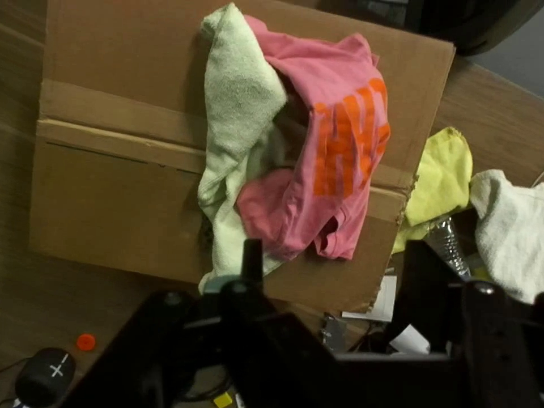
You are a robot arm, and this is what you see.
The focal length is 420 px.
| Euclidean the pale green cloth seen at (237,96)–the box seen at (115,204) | 21.3 cm |
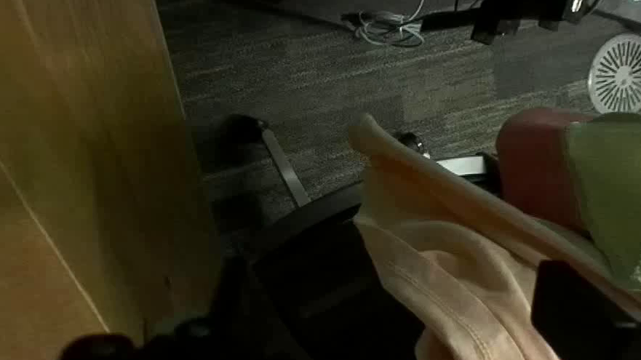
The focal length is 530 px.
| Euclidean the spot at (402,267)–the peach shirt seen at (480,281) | 4.2 cm |
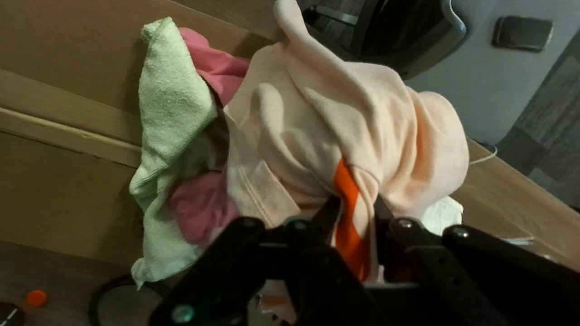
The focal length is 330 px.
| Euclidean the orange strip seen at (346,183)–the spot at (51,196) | 43.2 cm |
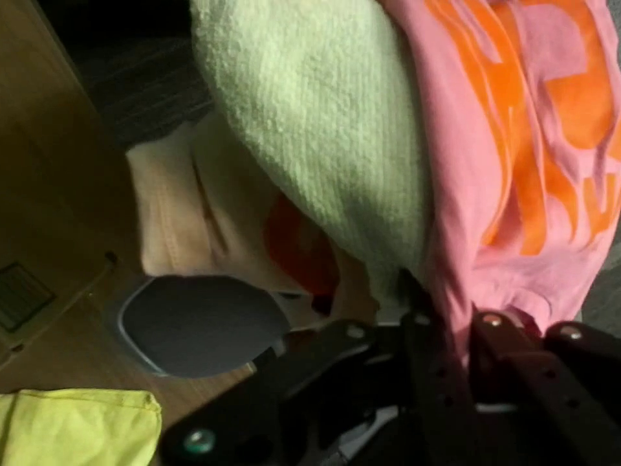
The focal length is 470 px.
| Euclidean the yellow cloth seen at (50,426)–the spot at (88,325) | 12.1 cm |
